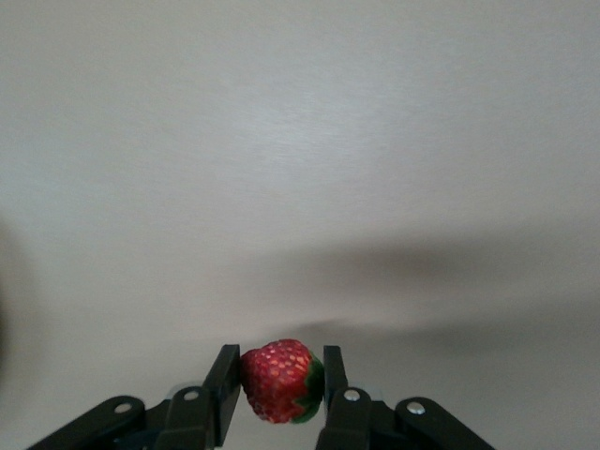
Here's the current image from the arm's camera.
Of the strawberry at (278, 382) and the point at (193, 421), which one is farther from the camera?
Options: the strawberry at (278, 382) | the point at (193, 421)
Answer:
the strawberry at (278, 382)
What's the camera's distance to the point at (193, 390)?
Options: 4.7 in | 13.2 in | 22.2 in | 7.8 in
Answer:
4.7 in
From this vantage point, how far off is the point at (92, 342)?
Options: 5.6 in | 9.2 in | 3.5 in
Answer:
9.2 in
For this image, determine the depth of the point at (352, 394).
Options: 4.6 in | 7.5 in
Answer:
4.6 in
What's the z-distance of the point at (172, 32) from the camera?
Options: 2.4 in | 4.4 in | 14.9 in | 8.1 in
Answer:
8.1 in
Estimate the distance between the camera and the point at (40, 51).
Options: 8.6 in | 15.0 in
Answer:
8.6 in
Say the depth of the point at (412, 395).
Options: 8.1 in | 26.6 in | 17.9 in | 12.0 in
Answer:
8.1 in
